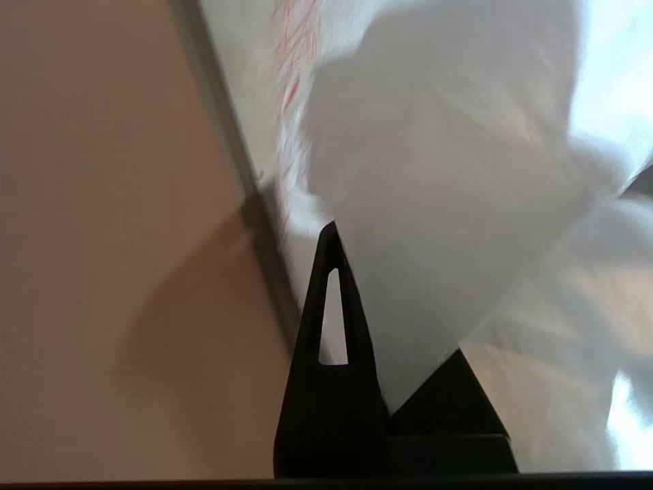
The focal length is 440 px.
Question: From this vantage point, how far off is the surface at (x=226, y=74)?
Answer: The surface at (x=226, y=74) sits about 52.2 cm away.

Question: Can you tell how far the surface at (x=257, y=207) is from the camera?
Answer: Around 57.2 cm.

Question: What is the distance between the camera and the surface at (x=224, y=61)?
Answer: I'd estimate 51.6 cm.

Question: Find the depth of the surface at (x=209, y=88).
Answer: Its depth is about 50.8 cm.

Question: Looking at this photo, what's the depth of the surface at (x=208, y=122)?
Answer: Maybe 50.7 cm.

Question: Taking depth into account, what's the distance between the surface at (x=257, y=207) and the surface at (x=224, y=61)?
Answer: That's roughly 17.8 cm.

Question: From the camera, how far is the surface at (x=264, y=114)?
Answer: Its depth is about 53.1 cm.

